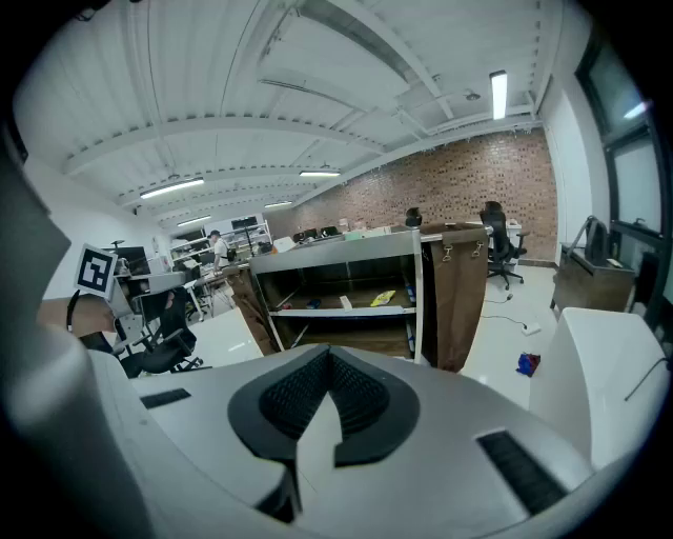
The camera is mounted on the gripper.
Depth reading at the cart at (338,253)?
The camera is 0.58m from the cart at (338,253).
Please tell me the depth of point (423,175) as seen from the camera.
It's roughly 2.98m from the lens.
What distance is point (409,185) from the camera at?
3.29m from the camera.
